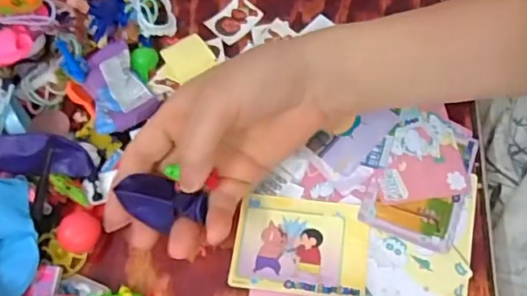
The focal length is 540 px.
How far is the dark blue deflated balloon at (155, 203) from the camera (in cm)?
32.2
